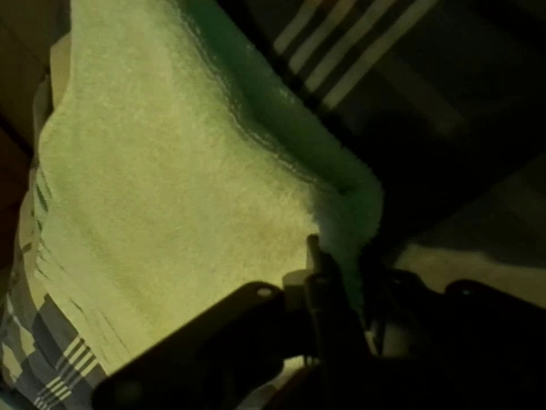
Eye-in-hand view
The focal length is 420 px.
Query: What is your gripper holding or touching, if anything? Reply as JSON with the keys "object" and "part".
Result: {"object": "pale fuzzy cloth", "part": "folded edge near a corner"}
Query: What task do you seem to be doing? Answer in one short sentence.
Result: I seem to be handling a cloth, perhaps to fold or move it.
Query: What is the distance between the camera and the spot at pixel column 218, row 215?
Result: approximately 20.0 cm
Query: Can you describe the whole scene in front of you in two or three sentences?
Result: A pale, fuzzy cloth that looks yellowish-green in the dim light fills much of the view, with a folded edge along its right side. Dark fabric with light stripes lies around it, and the black gripper reaches in from the bottom. The lighting is low, and the right side of the view is mostly in shadow.
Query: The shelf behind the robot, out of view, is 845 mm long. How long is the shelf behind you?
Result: 845 mm
